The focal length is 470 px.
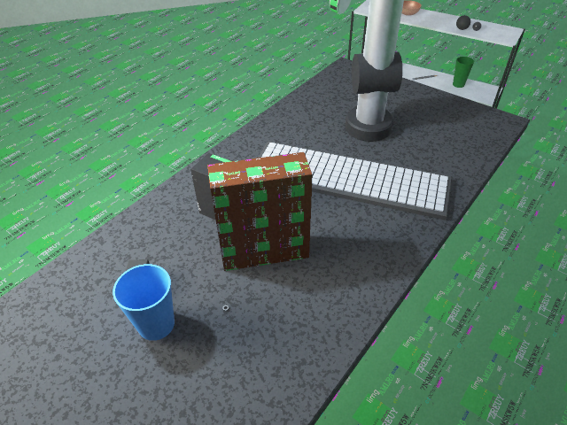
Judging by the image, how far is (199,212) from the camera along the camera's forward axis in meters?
0.989

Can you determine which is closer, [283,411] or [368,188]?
[283,411]

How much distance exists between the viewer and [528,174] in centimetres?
243.8

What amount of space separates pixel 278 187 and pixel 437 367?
1251 millimetres

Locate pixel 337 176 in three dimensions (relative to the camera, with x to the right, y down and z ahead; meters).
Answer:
(0.120, -0.079, 1.045)

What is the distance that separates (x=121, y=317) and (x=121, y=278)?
110mm

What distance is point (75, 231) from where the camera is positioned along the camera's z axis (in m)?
2.198

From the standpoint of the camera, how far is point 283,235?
846mm

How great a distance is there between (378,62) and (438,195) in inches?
12.47

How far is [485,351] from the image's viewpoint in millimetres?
1746

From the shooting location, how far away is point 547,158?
2531 mm

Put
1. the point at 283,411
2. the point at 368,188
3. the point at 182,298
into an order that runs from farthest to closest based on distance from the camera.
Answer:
the point at 368,188, the point at 182,298, the point at 283,411

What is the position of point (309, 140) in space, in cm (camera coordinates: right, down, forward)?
(6.4, -17.9, 116.8)

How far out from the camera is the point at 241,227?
809mm

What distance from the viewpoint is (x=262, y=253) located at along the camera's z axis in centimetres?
86.9

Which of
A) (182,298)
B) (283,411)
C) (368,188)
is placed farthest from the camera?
(368,188)

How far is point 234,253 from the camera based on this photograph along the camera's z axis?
0.854 metres

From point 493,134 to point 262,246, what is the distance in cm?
69.1

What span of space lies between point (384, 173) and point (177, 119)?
2043mm

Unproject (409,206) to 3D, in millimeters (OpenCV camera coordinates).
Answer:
(261, -12, 980)

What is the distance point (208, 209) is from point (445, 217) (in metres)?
0.483

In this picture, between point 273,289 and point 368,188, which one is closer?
point 273,289
